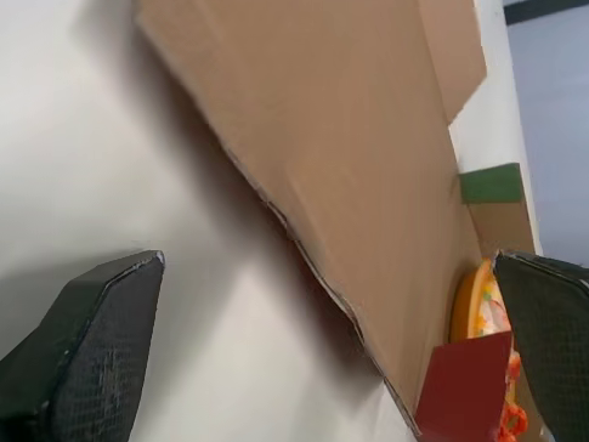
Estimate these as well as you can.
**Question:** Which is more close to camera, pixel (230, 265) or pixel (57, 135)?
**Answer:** pixel (57, 135)

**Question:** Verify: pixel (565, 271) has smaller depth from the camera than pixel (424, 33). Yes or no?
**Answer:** Yes

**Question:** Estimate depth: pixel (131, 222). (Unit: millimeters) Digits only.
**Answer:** 98

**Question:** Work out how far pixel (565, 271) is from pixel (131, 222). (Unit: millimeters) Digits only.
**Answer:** 80

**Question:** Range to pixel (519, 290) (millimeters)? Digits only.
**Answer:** 93

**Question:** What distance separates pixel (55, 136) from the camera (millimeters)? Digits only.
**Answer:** 86

